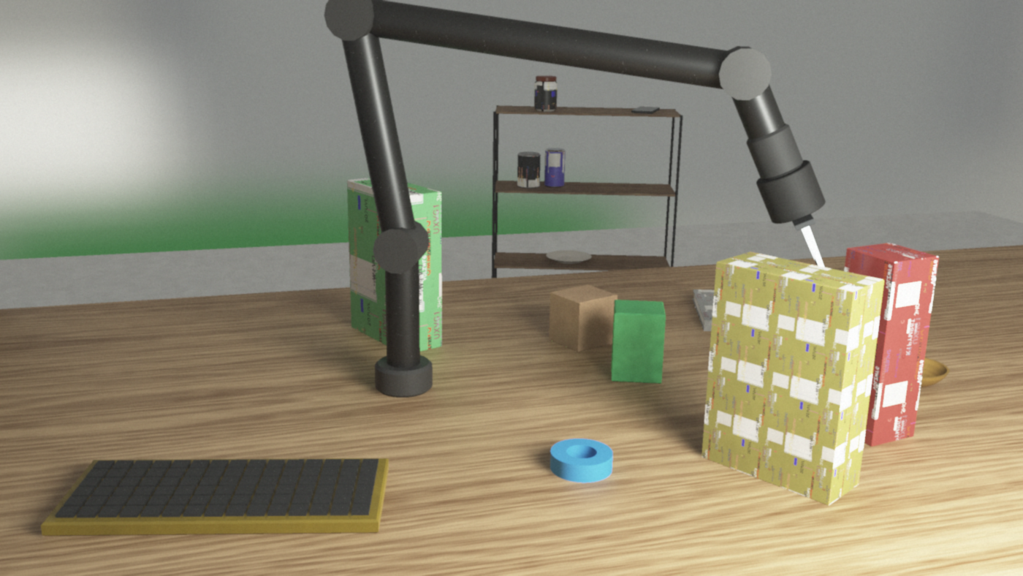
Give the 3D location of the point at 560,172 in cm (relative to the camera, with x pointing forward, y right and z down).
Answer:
(323.6, 16.1, -37.7)

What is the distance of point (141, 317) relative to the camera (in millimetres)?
1504

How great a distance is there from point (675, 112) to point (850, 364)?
231.8 centimetres

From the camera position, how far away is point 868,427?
110.5cm

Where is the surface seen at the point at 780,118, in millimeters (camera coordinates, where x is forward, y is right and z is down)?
(1085, 294, -185)

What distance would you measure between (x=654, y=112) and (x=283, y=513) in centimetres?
245.8

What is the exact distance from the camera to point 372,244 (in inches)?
54.55

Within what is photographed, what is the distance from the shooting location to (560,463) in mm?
1017

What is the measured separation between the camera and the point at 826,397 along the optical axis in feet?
3.124

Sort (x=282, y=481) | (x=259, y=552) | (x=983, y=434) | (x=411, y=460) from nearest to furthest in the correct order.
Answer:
(x=259, y=552)
(x=282, y=481)
(x=411, y=460)
(x=983, y=434)

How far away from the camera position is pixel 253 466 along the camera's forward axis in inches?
39.29

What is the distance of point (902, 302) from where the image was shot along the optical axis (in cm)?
106.7

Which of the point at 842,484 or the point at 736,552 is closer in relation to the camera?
the point at 736,552

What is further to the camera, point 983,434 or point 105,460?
point 983,434

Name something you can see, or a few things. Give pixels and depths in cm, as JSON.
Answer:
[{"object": "box", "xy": [790, 373], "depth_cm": 97.5}, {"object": "keyboard", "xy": [223, 497], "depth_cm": 93.6}]

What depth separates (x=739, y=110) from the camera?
3.575ft

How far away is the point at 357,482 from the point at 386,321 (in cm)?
28.9

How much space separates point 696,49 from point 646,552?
535 millimetres
